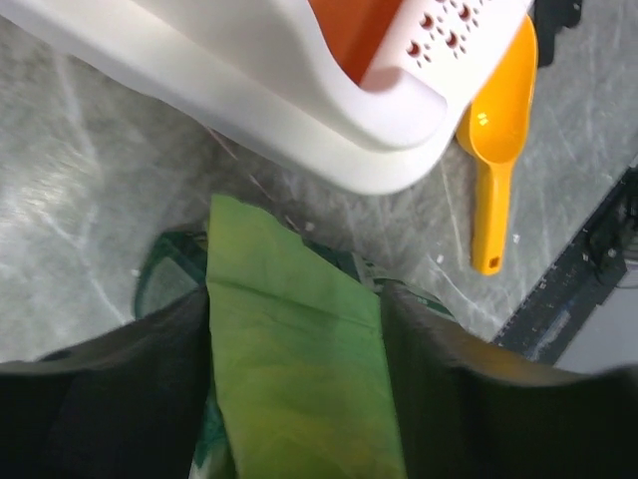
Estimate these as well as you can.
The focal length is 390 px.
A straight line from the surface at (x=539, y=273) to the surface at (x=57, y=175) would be 46.8cm long.
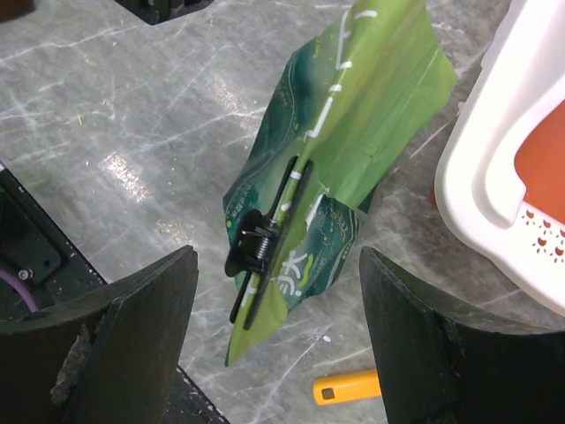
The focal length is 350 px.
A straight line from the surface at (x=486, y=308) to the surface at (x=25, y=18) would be 58.7cm long.
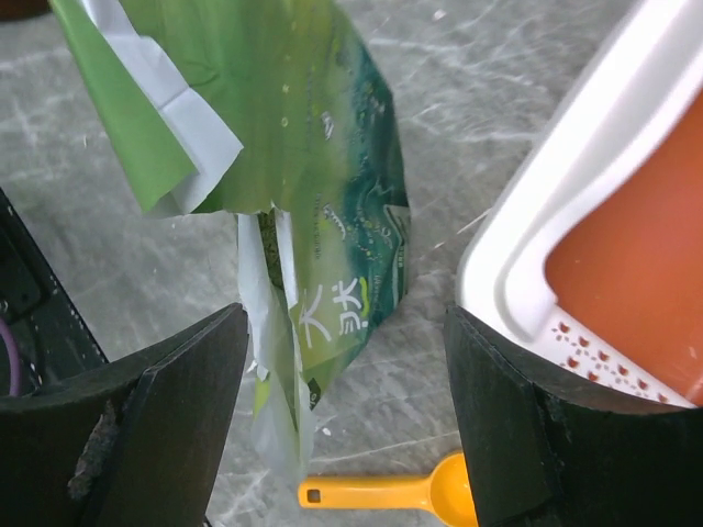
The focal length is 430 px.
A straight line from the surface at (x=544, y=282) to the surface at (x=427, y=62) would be 24.5cm long.
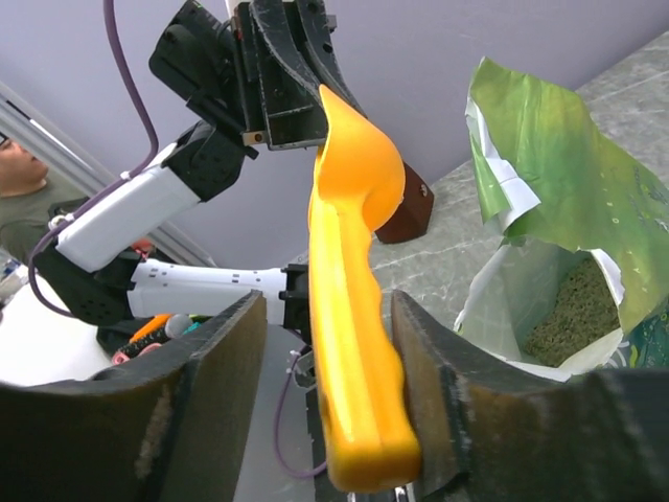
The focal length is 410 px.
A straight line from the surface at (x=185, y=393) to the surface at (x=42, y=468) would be 2.9cm long.
